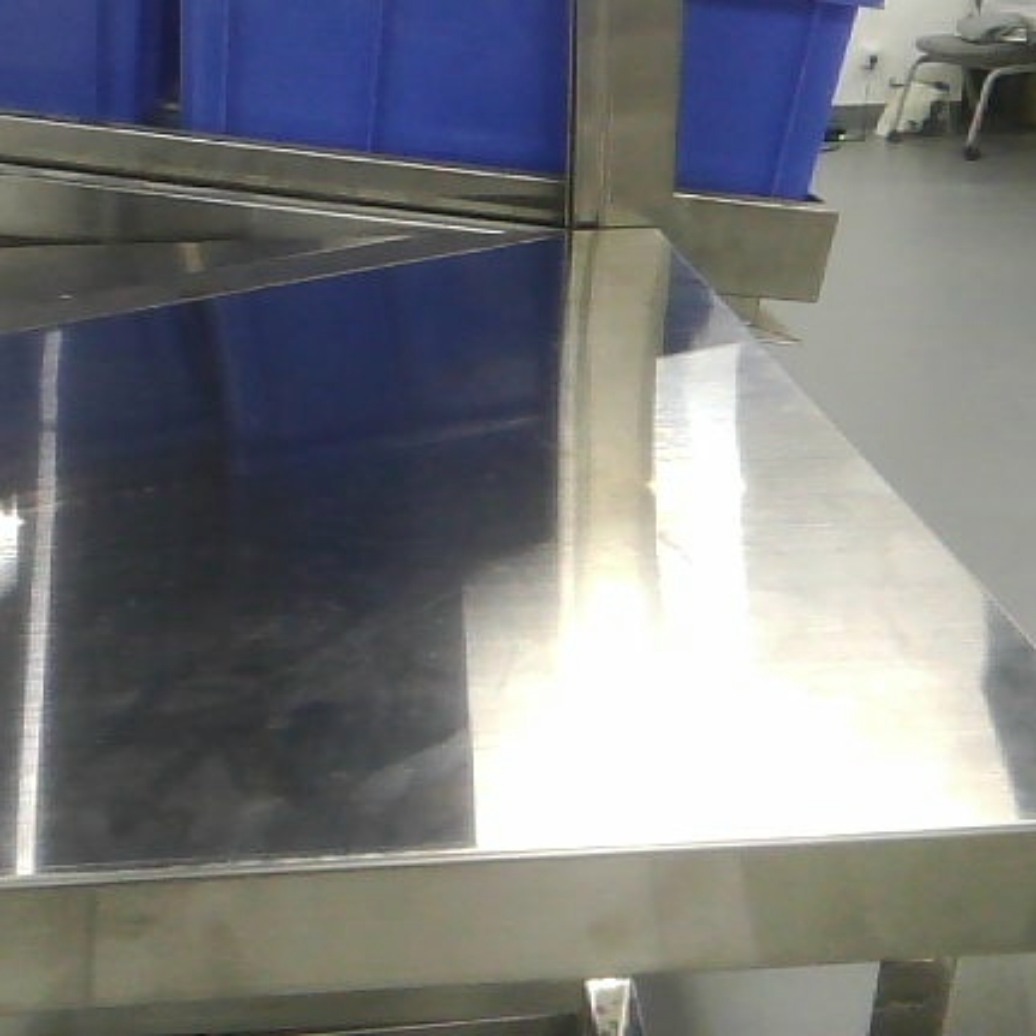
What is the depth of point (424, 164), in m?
0.806
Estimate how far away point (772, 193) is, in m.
0.845
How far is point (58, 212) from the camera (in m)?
0.750
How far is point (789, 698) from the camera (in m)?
0.309
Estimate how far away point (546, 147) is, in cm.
82.9
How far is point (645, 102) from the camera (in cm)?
73.9
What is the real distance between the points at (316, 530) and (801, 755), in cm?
17.9
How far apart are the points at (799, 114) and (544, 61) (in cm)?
18.6
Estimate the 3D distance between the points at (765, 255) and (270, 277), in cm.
34.9
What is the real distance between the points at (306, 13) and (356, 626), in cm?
57.2
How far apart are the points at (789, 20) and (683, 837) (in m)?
0.687
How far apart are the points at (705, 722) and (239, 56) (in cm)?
63.6
